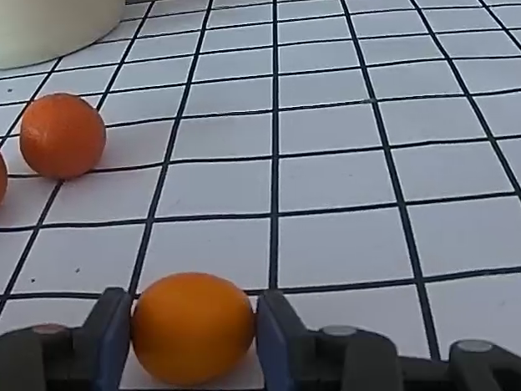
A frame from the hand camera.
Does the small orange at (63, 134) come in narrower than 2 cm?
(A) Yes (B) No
(B)
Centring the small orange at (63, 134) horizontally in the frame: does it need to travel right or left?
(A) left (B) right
(B)
